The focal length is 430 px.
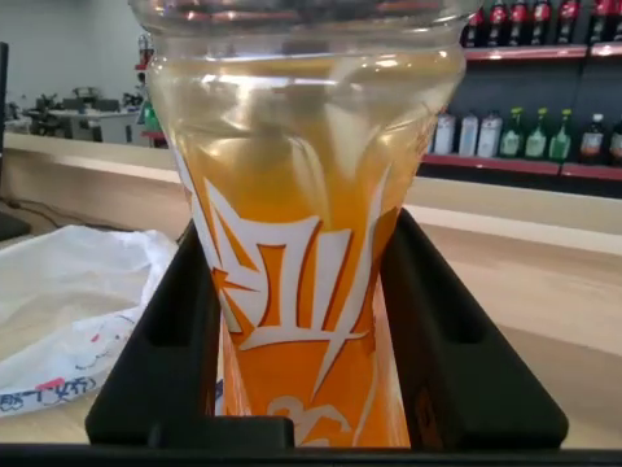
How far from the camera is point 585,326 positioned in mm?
518

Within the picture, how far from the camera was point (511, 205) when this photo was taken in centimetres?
47.2

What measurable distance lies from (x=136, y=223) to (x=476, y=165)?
147.5cm

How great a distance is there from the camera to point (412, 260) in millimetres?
102

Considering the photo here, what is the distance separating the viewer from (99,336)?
41.6cm

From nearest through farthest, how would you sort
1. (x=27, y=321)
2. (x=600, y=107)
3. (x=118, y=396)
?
(x=118, y=396)
(x=27, y=321)
(x=600, y=107)

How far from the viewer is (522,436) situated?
6.7 cm

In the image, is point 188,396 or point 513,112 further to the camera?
point 513,112

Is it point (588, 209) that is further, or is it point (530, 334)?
point (530, 334)

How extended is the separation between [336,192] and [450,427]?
45 millimetres

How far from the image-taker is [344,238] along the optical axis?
0.089 m

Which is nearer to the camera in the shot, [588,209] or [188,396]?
[188,396]

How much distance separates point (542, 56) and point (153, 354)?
1.988 m

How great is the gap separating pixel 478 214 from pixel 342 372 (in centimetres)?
37.2

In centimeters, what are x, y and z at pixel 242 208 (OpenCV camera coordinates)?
(-1.4, -0.5, 8.3)

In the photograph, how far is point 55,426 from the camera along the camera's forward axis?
37.5 cm

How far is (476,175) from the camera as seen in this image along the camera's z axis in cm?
189.9

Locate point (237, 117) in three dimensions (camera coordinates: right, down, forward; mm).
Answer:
(-13, -21, 74)

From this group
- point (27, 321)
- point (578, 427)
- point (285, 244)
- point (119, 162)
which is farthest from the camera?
point (119, 162)

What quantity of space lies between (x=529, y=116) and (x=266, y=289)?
6.763 ft

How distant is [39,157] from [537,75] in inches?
72.66

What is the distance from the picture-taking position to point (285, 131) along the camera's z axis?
0.075 metres

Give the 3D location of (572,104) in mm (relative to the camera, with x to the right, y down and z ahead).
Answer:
(1033, -515, 1789)
